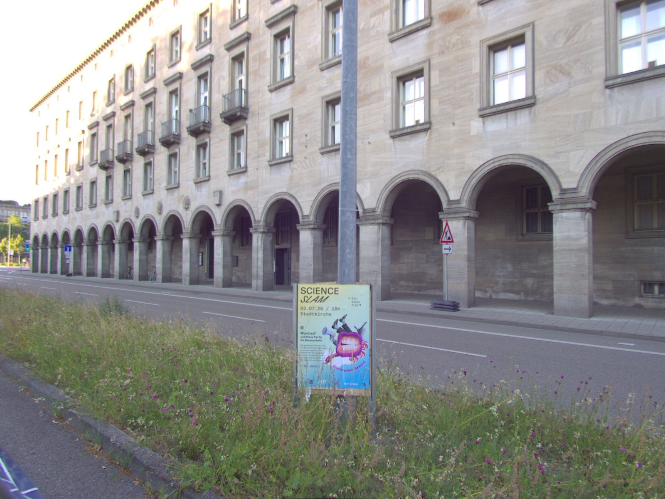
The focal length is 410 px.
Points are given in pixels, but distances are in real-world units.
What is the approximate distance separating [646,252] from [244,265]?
21731mm

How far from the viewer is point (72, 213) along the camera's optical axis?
135 ft

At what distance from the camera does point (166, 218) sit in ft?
93.1

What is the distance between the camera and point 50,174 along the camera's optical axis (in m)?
46.1

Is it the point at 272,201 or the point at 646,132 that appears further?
the point at 272,201

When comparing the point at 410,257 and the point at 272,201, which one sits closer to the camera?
the point at 410,257

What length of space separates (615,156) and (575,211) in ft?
5.79

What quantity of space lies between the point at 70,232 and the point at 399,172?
126 feet

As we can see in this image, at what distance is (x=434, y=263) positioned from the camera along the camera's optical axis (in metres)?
19.0

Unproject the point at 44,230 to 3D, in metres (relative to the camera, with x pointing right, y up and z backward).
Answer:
(-33.26, 2.16, -47.16)

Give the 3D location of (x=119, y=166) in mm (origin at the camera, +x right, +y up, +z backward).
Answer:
(-17508, 6650, -33777)

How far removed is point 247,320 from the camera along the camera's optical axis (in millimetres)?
11529

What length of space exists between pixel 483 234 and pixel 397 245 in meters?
4.20

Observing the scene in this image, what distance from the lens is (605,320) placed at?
1168 centimetres

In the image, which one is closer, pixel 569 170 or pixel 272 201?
pixel 569 170

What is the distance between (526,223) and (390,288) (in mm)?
5961

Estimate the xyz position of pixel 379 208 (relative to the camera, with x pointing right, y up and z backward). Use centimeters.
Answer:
(189, 163, -1687)

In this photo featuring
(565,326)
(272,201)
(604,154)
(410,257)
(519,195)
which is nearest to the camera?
(565,326)

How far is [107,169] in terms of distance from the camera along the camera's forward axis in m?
35.5

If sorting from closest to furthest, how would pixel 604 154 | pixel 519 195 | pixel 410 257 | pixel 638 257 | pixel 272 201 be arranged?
pixel 604 154, pixel 638 257, pixel 519 195, pixel 410 257, pixel 272 201

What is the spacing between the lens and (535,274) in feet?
53.1

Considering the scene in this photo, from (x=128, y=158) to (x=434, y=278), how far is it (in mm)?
25709

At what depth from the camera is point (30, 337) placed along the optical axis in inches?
259
